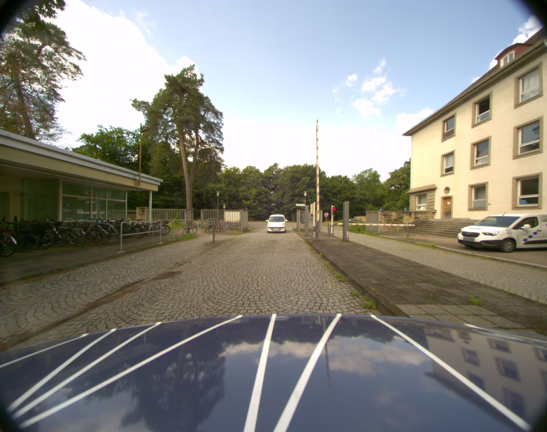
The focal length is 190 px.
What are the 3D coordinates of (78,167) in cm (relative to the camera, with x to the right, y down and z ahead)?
(-803, -206, 786)

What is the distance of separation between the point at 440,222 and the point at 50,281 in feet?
78.5

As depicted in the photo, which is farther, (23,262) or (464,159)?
(464,159)

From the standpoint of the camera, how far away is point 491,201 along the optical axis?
1468 cm

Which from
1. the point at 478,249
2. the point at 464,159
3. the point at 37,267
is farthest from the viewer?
the point at 464,159

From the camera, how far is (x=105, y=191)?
11365 mm

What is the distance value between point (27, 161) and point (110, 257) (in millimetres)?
3948

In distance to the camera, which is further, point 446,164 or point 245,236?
point 446,164

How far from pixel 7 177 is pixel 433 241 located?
22.8 m

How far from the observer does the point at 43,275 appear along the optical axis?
16.4 ft

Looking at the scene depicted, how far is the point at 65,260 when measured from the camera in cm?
642

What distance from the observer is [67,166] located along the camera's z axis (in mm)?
7528

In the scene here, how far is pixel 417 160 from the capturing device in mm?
22779

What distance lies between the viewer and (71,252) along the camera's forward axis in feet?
25.0

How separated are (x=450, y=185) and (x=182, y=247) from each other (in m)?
23.5

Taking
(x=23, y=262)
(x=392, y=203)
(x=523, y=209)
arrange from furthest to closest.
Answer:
(x=392, y=203) → (x=523, y=209) → (x=23, y=262)

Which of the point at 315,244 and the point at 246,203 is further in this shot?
the point at 246,203

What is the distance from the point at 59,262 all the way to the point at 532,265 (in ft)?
53.4

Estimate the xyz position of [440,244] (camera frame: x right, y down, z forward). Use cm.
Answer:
(1036, 164, 1199)

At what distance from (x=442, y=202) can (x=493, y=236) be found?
40.5 feet

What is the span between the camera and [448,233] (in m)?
14.8

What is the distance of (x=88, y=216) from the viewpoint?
1279cm

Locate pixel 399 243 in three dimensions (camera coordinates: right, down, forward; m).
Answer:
(8.67, 1.76, 13.32)
